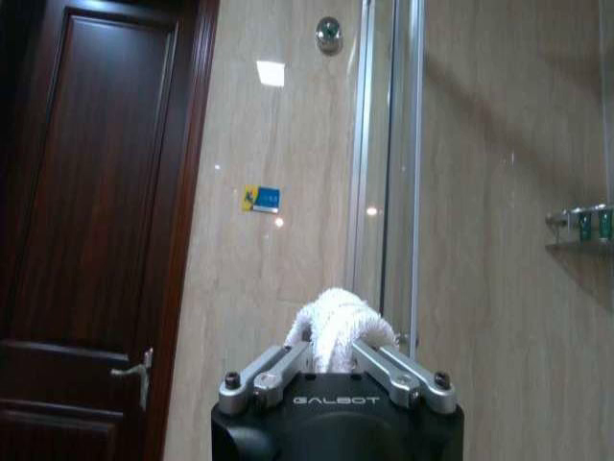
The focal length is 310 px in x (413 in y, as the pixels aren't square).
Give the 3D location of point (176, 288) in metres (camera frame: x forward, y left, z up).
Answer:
(0.964, 0.421, -0.123)

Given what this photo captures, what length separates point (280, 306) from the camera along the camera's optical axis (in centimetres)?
96.7

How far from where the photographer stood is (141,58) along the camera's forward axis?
118.9cm

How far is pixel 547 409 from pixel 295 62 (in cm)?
116.1

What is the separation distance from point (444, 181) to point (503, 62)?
40.7cm

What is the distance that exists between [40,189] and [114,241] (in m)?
0.317

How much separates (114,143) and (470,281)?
1.303 metres

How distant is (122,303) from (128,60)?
695 millimetres

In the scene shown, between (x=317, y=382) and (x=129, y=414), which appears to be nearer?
(x=317, y=382)

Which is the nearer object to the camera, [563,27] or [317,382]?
[317,382]

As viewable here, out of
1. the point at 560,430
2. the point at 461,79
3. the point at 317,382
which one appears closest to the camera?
the point at 317,382

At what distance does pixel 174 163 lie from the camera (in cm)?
113.2

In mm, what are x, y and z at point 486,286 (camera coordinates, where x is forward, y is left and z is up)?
(991, -564, -122)

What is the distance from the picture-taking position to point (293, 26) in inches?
43.48

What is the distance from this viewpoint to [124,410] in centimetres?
101.6

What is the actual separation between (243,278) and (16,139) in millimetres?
960

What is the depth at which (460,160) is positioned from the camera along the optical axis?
3.445 feet

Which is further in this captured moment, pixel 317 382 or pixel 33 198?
pixel 33 198

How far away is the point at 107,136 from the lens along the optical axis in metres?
1.146

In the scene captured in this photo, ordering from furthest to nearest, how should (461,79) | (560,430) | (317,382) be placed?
(461,79)
(560,430)
(317,382)

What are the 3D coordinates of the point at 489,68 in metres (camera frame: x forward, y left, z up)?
(1.098, -0.636, 0.445)

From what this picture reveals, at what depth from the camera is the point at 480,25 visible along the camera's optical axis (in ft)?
3.684

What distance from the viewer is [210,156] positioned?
1040mm
